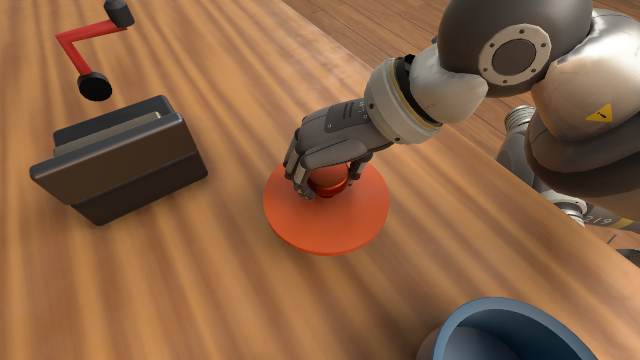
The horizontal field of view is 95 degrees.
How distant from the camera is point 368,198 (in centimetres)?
33.0

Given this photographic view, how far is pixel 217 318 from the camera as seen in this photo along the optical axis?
0.314 metres

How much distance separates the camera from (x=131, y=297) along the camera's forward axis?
32.5 centimetres

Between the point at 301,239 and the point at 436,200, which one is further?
the point at 436,200

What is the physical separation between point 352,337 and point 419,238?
14.5 cm

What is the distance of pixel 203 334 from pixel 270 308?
0.233 feet

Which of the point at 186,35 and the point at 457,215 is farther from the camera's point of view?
the point at 186,35

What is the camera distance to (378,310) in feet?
1.056

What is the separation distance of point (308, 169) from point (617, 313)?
37.8 cm

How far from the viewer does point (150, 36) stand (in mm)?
645

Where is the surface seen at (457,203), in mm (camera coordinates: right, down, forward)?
(188, 32, 405)

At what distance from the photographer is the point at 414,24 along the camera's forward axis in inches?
91.78

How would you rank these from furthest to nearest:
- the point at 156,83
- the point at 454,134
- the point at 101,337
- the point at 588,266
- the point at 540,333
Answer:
the point at 156,83 > the point at 454,134 > the point at 588,266 > the point at 101,337 > the point at 540,333

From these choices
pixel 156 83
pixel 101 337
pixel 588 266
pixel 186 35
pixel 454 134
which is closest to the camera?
pixel 101 337

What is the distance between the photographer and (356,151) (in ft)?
0.750

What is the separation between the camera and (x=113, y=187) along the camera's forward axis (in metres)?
0.343

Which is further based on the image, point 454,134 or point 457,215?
point 454,134

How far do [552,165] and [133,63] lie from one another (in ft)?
2.255

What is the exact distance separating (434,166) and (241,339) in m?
0.342

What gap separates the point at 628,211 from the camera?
177 mm

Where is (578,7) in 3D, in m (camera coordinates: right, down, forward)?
(0.119, -0.079, 0.136)

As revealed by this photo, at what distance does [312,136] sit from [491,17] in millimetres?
143

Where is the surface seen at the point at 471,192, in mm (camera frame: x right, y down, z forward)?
(213, 18, 417)
